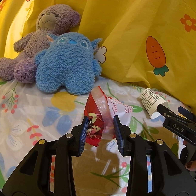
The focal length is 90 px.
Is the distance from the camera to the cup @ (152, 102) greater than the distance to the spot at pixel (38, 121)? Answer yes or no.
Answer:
Yes
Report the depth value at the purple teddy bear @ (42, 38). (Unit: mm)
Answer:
237 millimeters
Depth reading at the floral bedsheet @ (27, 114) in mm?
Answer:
156 millimeters
